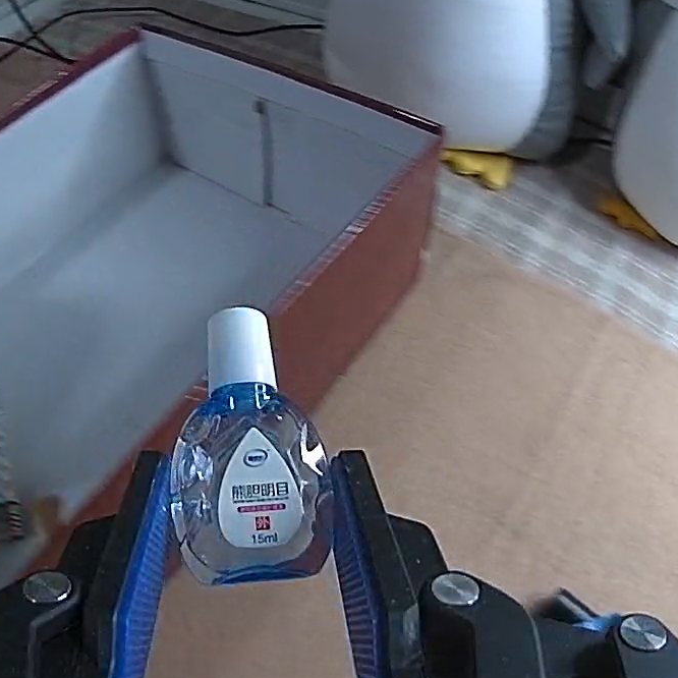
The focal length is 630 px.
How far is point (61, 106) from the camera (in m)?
0.31
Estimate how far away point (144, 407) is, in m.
0.29
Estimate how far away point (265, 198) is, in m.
0.36
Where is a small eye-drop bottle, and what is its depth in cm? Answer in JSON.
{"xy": [248, 479], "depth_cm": 10.9}
